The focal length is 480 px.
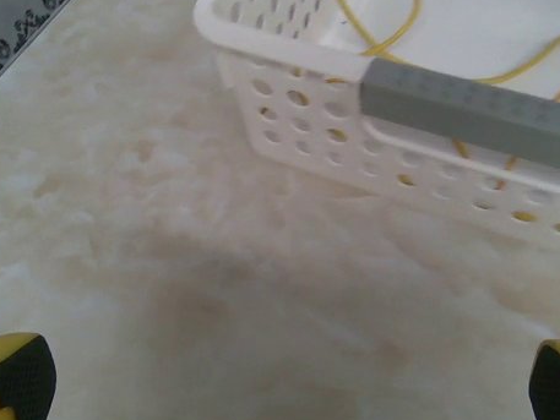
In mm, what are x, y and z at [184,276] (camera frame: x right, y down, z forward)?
(-39, 27, 200)

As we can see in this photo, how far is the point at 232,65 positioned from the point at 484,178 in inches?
3.91

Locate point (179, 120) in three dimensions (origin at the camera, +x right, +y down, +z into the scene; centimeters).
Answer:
(-5.1, -4.6, 24.4)

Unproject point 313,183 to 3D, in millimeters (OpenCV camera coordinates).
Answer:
(15, -12, 218)

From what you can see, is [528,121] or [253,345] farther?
[253,345]

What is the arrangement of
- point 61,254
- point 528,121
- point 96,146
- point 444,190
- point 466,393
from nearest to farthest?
point 528,121
point 466,393
point 444,190
point 61,254
point 96,146

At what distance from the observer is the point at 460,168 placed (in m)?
0.172

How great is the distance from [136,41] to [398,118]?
0.197 m

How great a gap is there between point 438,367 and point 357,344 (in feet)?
0.096

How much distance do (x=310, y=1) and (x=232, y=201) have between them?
0.357 ft

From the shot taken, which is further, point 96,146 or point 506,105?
point 96,146

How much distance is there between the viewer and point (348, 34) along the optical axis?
26.0 cm

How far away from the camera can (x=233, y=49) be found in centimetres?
15.1

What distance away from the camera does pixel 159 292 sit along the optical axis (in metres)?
0.197

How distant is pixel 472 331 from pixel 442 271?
2.5 centimetres

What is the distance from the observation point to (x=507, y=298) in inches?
7.22

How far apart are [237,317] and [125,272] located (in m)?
0.052

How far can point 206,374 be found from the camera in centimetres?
17.9

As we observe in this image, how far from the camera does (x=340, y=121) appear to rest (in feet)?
0.576

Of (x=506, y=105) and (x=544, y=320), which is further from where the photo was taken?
(x=544, y=320)

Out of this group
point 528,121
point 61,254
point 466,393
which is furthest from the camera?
point 61,254

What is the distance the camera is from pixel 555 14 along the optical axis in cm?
26.0

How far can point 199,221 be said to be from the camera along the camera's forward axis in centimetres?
21.3
